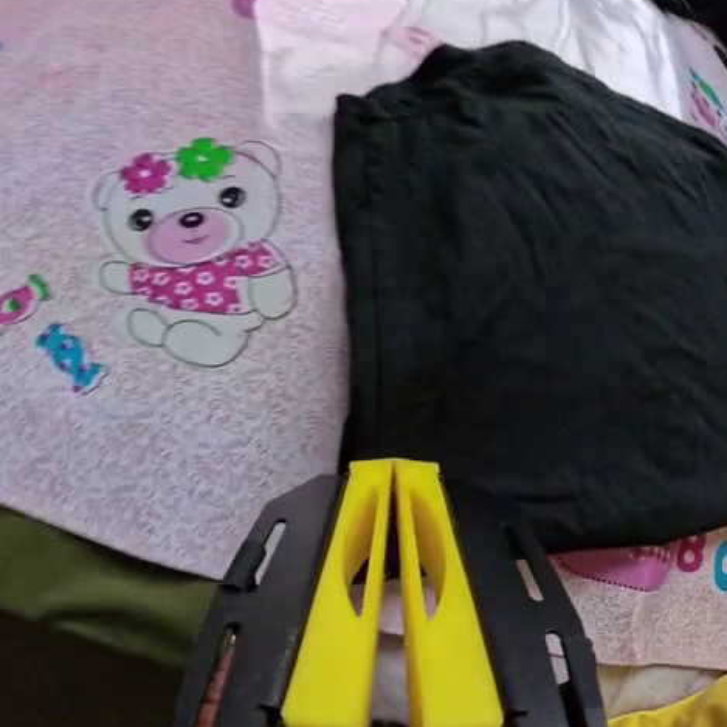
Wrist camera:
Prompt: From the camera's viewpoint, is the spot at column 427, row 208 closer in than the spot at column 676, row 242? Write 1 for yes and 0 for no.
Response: 1

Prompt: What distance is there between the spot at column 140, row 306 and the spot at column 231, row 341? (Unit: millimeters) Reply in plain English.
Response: Roughly 67 mm in a straight line.

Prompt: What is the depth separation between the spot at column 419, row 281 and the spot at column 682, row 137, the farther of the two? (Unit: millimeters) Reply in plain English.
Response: 127 mm, approximately.

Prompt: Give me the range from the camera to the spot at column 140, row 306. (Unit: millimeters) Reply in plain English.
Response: It's roughly 268 mm from the lens.

